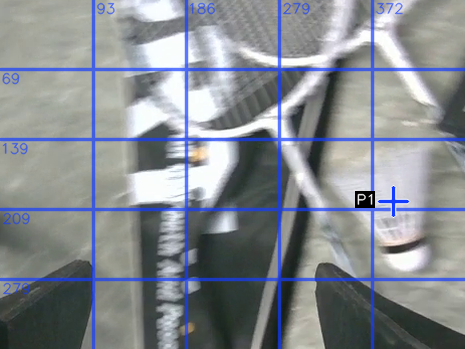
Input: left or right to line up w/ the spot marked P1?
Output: right
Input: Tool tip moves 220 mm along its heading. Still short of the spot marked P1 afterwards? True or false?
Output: false
